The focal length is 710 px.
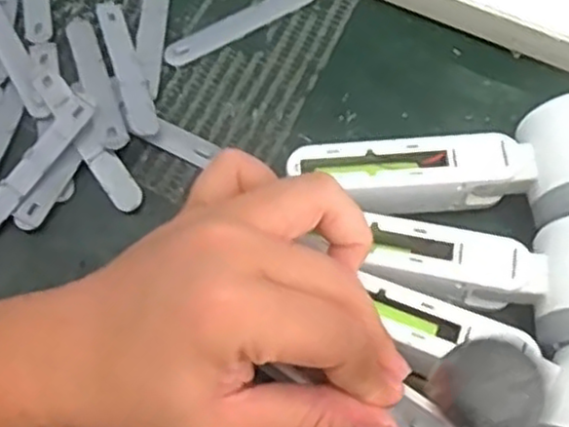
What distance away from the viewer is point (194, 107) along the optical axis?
0.385 meters

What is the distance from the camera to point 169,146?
0.369m

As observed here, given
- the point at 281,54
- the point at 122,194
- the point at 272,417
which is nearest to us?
the point at 272,417

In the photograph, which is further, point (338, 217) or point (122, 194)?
point (122, 194)

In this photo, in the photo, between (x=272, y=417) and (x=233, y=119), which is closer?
(x=272, y=417)

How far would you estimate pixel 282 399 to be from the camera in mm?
270

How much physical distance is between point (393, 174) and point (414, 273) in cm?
4.6

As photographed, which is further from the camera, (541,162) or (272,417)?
(541,162)

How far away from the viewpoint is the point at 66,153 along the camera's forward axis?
0.359 meters

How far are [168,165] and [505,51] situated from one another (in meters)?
0.196

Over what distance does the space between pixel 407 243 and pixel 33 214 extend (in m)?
0.186

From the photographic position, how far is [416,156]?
33.1 centimetres

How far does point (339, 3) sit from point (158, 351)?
249 millimetres

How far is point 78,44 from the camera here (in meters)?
0.397

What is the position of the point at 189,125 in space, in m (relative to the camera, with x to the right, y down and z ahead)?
(-0.052, -0.048, 0.381)

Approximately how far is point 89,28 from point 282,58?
11.3 centimetres

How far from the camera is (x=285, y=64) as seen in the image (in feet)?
1.297

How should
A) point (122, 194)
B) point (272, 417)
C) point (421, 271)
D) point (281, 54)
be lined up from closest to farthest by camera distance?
point (272, 417) < point (421, 271) < point (122, 194) < point (281, 54)

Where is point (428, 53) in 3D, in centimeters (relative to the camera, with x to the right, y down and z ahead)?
(8.0, -9.0, 40.0)

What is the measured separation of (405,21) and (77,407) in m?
0.273

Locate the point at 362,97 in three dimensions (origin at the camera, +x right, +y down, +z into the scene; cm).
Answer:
(4.2, -6.3, 38.8)

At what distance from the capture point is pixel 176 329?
0.785 ft

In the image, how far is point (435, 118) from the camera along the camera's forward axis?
38.5cm
